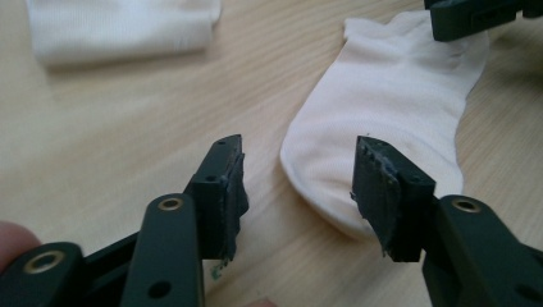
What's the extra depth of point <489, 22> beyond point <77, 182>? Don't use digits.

forty-four millimetres

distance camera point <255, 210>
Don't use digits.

one hundred seventeen millimetres

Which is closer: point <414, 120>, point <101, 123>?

point <101, 123>

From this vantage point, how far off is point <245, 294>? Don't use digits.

one hundred millimetres

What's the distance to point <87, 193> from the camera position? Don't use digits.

one hundred ten millimetres

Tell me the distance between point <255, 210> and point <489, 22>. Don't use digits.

one hundred sixty-eight millimetres

